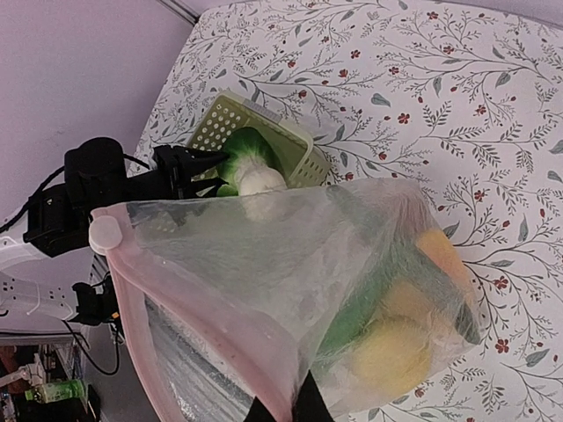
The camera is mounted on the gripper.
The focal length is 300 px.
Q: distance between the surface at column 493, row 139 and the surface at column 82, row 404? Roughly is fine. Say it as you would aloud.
one hundred thirty centimetres
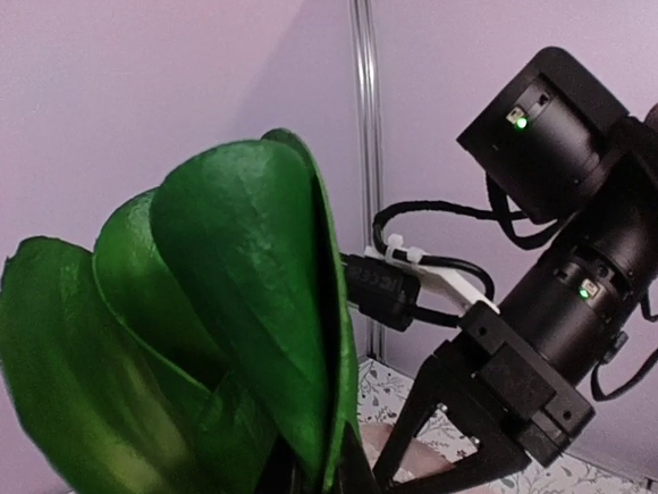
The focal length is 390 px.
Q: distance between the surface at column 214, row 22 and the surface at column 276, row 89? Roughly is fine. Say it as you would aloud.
fifteen centimetres
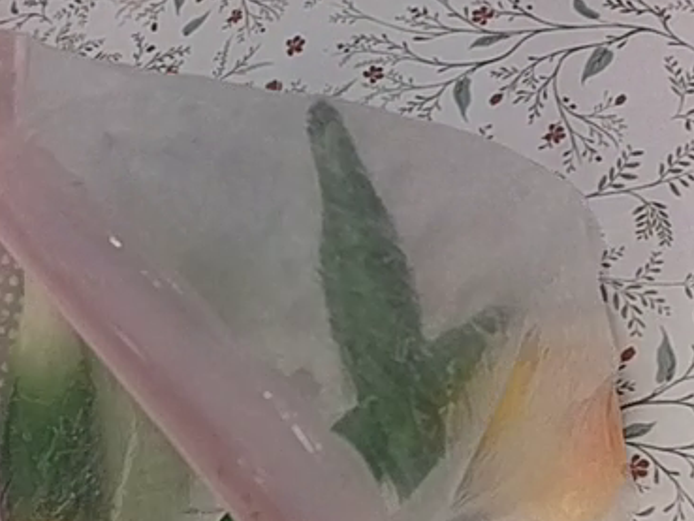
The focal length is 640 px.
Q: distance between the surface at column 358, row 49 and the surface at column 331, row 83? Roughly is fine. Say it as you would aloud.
three centimetres
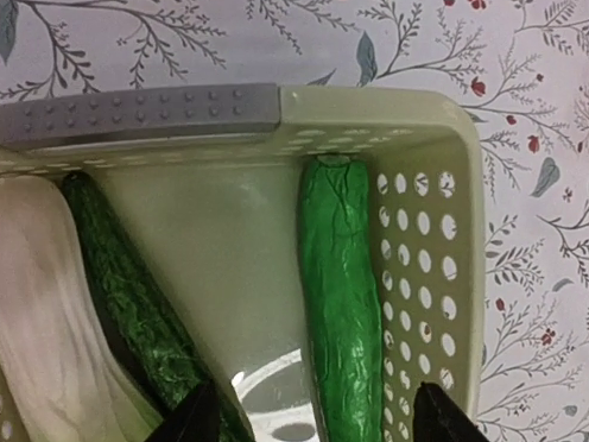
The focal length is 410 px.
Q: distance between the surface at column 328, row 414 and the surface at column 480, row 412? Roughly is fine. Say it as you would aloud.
twelve centimetres
